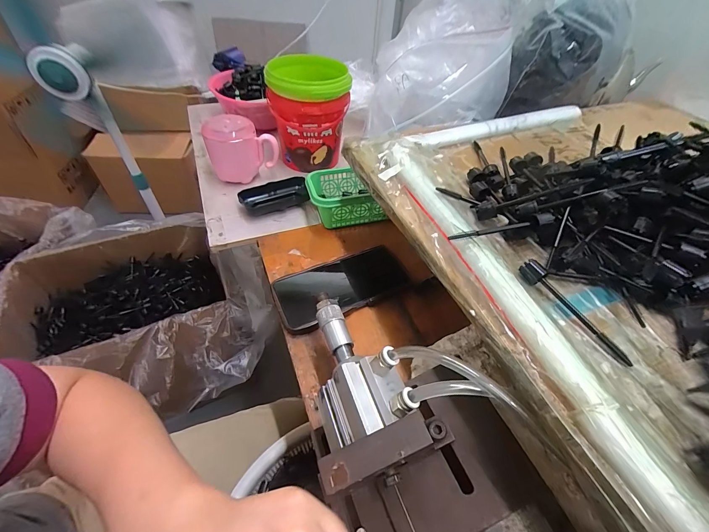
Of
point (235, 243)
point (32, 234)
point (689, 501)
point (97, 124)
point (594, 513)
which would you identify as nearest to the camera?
point (689, 501)

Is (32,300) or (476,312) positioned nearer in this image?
(476,312)

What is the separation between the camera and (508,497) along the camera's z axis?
0.217 metres

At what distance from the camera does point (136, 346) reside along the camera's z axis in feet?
1.981

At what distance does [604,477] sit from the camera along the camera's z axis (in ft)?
0.510

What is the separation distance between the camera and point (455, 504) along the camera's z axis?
0.721 feet

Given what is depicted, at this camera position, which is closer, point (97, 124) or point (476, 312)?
point (476, 312)

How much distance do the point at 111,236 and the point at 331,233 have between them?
667mm

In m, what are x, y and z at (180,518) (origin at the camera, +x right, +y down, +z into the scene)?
(-0.094, 0.136, 0.168)

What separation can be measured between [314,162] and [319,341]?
34.4 cm

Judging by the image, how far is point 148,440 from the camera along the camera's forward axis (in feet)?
0.736

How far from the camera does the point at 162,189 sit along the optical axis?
4.767 feet

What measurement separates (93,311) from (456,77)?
0.883m

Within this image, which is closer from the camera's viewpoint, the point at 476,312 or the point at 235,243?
the point at 476,312

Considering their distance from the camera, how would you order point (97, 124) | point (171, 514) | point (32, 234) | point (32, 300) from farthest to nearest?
point (97, 124) > point (32, 234) > point (32, 300) > point (171, 514)

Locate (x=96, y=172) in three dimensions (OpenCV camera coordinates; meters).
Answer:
(-1.197, -0.436, 1.441)

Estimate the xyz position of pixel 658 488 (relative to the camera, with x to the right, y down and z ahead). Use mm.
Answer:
(139, 102, 142)

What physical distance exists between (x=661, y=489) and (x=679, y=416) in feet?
0.213

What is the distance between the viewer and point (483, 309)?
0.720 ft

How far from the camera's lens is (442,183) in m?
0.312

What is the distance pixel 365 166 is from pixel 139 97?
1.167m

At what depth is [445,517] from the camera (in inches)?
8.53

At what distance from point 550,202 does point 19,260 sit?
1046 mm
